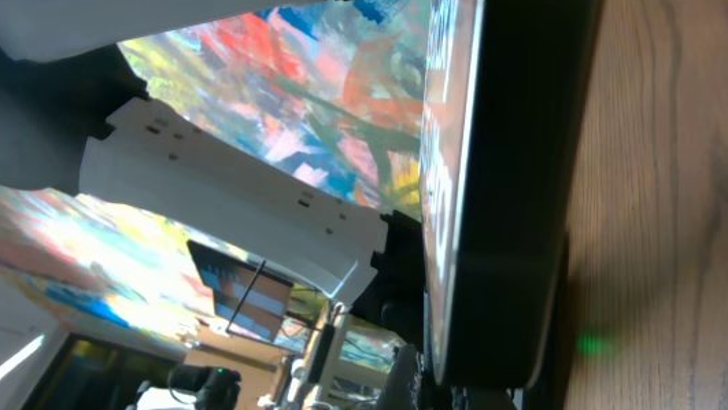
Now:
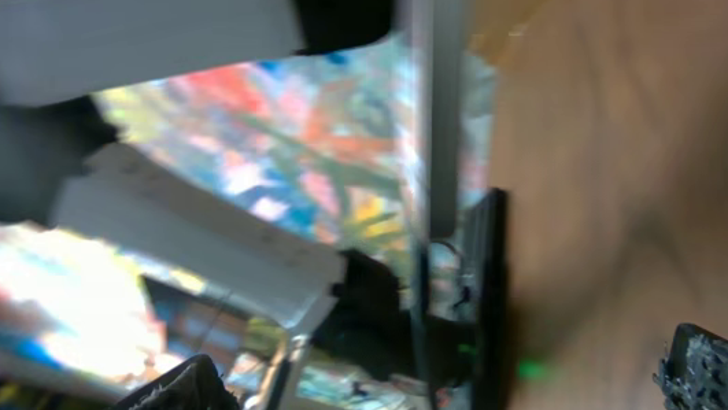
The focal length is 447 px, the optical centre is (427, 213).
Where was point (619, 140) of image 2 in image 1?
[703, 85]
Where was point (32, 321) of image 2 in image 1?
[97, 282]
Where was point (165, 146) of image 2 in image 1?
[205, 112]
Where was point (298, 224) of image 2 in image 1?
[338, 191]
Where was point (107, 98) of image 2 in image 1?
[148, 65]
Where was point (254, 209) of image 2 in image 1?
[295, 175]
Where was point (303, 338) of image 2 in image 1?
[345, 305]
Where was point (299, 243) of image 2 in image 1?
[337, 207]
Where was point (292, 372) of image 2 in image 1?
[335, 336]
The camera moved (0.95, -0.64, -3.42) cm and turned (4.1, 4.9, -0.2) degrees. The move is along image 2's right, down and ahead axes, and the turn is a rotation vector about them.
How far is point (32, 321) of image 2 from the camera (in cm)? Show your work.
In image 1: (97, 282)
Lens distortion: small
Without the rotation = (97, 282) rotated by (-4.1, -4.9, 0.2) degrees = (28, 320)
Parallax in x = 28 - 32 = -4 px, too small to triangulate
Depth ~ 261.7 cm
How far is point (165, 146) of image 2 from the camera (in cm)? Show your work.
In image 1: (205, 112)
Lens distortion: small
Without the rotation = (205, 112) rotated by (-4.1, -4.9, 0.2) degrees = (159, 140)
Parallax in x = 159 - 165 = -6 px, too small to triangulate
Depth ~ 114.7 cm
